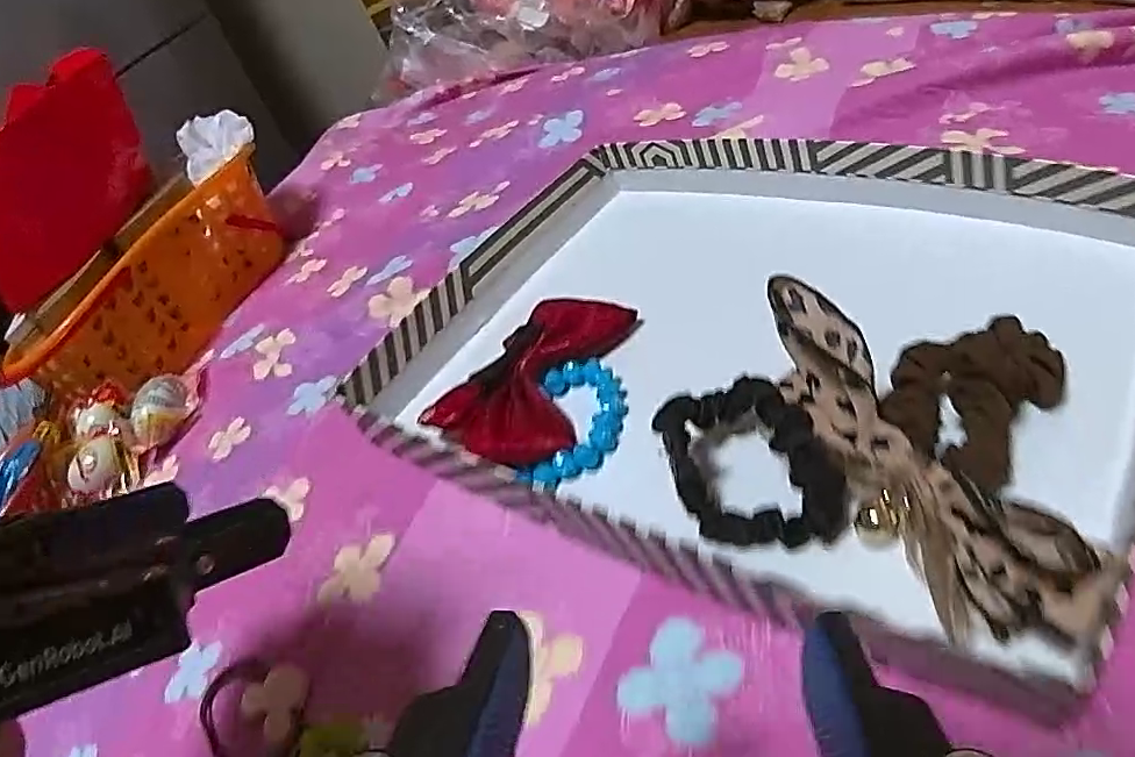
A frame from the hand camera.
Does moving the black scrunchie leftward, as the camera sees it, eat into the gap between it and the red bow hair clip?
Yes

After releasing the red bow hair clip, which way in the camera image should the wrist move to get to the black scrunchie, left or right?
Right

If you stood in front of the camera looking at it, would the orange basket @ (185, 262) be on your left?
No

